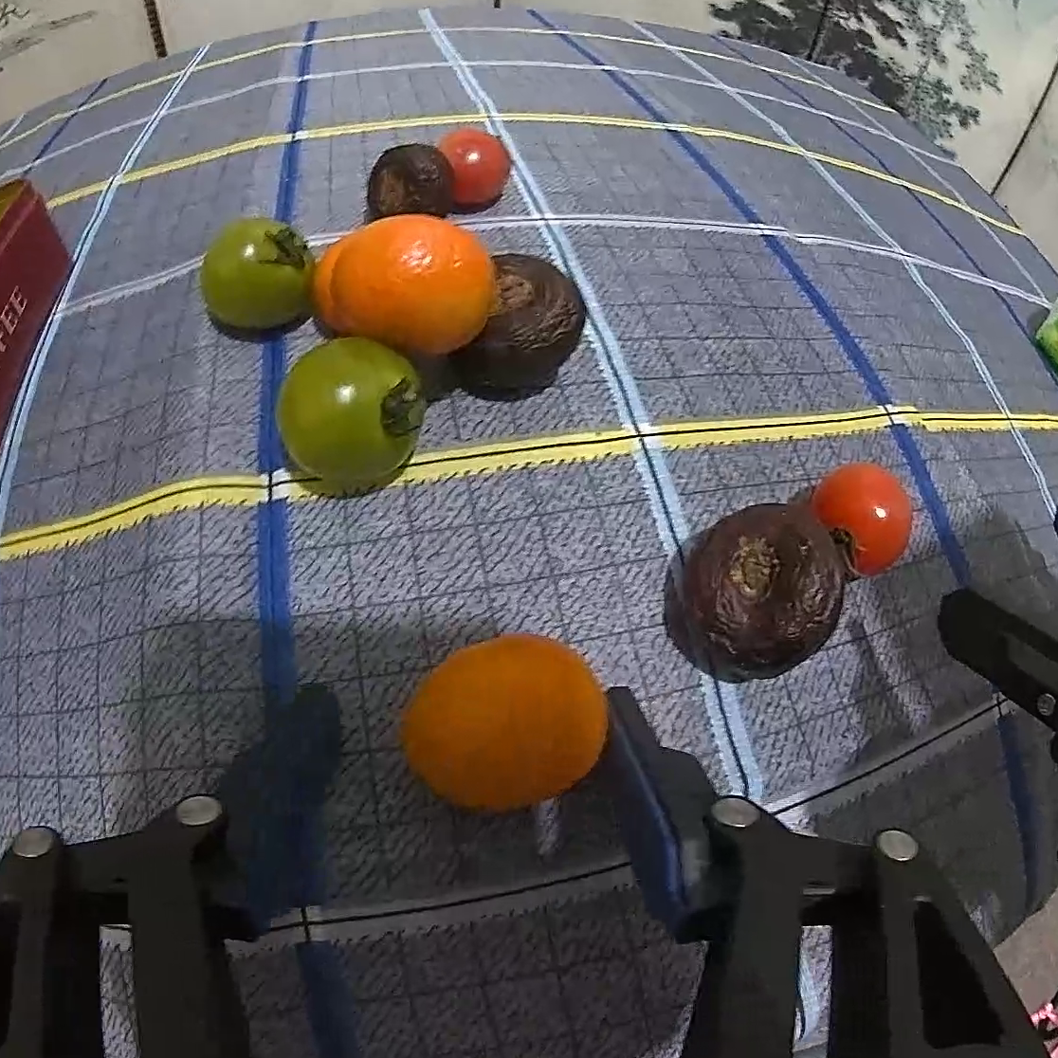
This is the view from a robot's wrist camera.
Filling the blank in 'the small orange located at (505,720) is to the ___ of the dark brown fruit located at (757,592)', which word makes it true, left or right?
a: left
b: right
a
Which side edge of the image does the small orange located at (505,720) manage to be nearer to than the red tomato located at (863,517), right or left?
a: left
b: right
a
